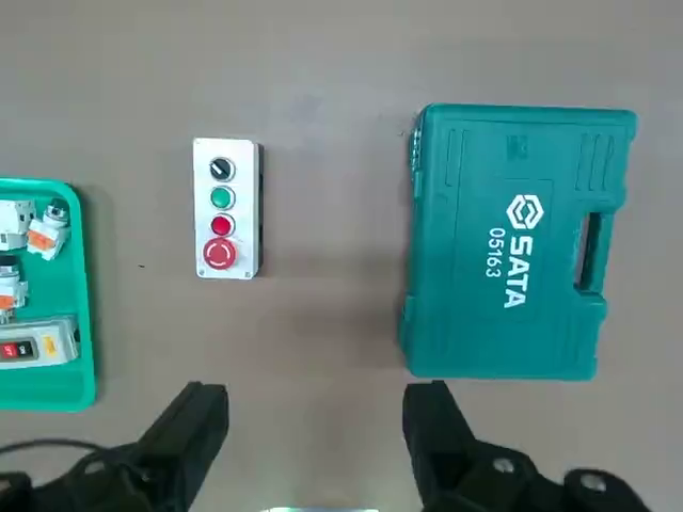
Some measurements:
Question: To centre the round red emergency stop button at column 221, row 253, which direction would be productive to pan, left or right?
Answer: Left.

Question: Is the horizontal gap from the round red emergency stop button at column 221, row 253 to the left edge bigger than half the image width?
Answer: No.

